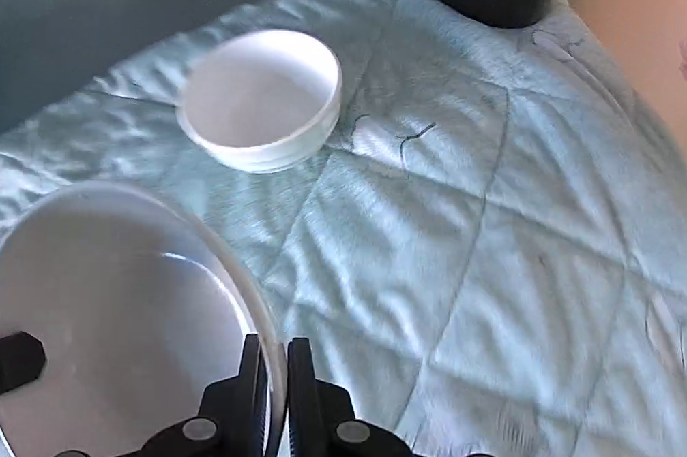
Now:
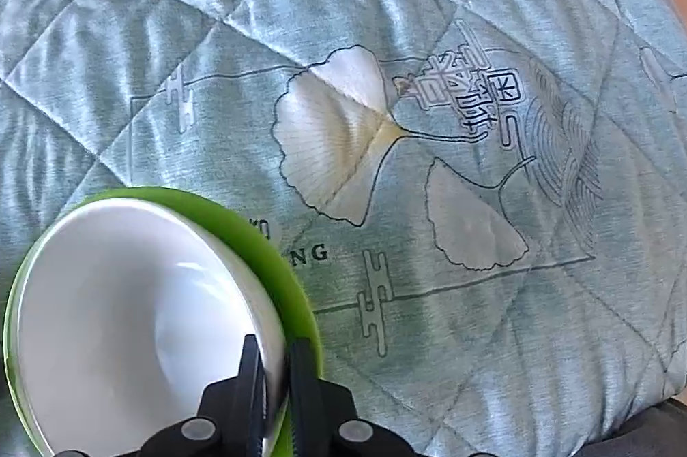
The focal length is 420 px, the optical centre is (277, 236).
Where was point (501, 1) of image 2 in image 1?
[473, 340]
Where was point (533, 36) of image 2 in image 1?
[510, 372]
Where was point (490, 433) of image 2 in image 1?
out of view
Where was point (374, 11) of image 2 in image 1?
hidden
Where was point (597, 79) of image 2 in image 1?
[585, 391]
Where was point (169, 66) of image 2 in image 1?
out of view
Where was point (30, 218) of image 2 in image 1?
out of view
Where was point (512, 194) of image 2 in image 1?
out of view
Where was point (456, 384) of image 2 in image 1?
out of view
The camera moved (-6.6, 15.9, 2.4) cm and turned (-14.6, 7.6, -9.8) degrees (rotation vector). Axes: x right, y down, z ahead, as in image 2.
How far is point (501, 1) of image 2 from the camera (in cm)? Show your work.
In image 1: (473, 340)
Lens distortion: too large to triangulate
Depth: about 20.1 cm
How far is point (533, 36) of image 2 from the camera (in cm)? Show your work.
In image 1: (510, 372)
Lens distortion: too large to triangulate
Depth: about 19.6 cm
